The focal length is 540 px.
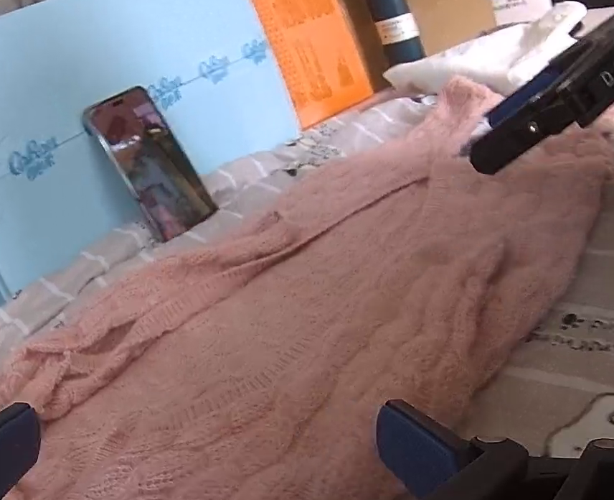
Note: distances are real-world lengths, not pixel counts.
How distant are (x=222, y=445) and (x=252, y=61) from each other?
1.860 feet

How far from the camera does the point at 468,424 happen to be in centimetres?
19.1

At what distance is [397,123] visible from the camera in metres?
0.59

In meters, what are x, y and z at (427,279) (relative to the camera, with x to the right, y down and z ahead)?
(0.059, 0.014, 0.258)

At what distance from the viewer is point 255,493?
0.17 metres

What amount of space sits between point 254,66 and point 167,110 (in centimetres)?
17.0

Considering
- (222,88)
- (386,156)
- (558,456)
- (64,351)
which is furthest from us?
(222,88)

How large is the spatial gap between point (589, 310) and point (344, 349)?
115mm

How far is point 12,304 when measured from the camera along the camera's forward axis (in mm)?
401

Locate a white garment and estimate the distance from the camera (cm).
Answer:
(495, 53), 64.7 cm

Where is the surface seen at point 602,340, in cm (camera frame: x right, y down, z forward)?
(12.6, 3.5, 19.9)

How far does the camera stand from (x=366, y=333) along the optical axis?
0.23m

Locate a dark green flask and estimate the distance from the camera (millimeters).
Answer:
(387, 14), 806 millimeters

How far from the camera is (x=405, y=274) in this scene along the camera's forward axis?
282mm

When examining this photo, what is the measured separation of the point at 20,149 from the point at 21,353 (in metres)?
0.21

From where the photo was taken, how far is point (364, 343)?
0.23 meters

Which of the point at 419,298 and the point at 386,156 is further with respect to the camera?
the point at 386,156

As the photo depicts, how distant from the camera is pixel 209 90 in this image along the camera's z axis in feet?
1.97

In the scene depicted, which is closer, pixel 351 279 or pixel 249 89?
pixel 351 279
